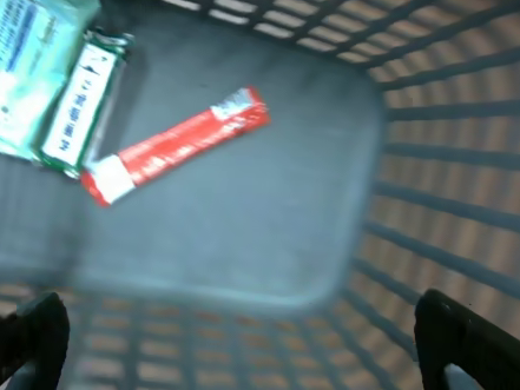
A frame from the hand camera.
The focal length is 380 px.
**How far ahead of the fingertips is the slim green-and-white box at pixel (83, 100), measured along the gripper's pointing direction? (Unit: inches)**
7.6 inches

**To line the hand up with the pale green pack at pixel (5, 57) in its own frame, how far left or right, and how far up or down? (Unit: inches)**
left: 6.4 inches, up: 1.3 inches

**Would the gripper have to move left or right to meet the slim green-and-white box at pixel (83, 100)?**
left

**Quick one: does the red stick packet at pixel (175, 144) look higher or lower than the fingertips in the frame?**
higher

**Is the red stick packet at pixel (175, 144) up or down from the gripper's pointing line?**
down

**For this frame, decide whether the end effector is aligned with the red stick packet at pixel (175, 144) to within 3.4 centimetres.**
no

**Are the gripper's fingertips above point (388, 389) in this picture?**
yes

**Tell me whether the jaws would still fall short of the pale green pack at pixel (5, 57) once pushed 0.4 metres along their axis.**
no

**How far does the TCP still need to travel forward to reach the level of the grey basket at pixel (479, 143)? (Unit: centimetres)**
15.6 centimetres

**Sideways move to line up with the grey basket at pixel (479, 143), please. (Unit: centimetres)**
right: 15.0 centimetres

